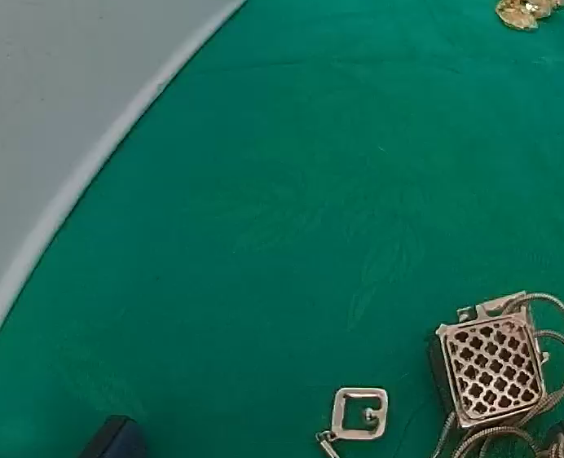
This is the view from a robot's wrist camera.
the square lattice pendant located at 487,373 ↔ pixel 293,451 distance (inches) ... 2
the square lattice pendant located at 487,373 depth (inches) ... 4
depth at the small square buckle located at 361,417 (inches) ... 4
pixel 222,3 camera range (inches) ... 10
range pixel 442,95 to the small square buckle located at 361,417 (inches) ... 6
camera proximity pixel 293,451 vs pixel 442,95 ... pixel 293,451
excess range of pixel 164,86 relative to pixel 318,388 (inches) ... 4
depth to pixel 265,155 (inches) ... 7
